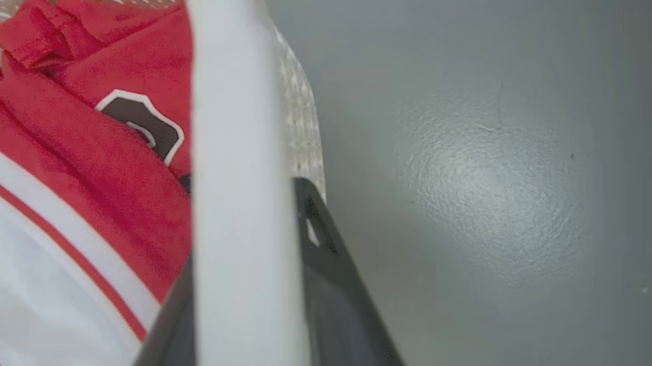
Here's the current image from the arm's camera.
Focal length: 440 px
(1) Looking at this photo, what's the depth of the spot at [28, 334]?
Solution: 14.4 centimetres
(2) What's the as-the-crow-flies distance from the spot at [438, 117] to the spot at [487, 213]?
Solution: 4.3 centimetres
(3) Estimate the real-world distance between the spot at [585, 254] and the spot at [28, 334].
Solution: 20.9 centimetres
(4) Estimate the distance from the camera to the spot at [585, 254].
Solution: 18.1 centimetres
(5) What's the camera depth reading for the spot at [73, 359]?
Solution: 14.0 centimetres
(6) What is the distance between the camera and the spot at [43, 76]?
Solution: 15.3 centimetres
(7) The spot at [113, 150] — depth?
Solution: 14.7 centimetres
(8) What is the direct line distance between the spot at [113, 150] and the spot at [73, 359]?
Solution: 7.4 centimetres
